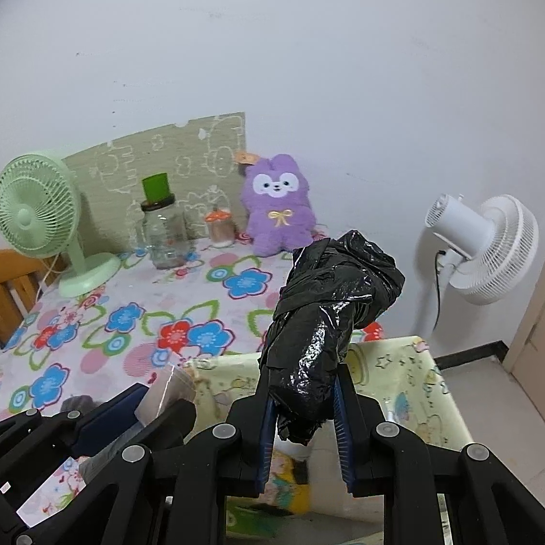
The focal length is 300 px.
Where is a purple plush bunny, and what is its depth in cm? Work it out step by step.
Pixel: (275, 191)
Edge pixels: (248, 210), (307, 197)
Size in pixels = √((307 - 248)² + (210 - 197)²) = 60 px
Actual size ≈ 12.1 cm
Depth = focal length × actual size / size in pixels = 300 × 12.1 / 60 = 60.5 cm
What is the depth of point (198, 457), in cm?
6.6
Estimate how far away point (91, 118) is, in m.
0.458
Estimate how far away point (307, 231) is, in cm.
57.8
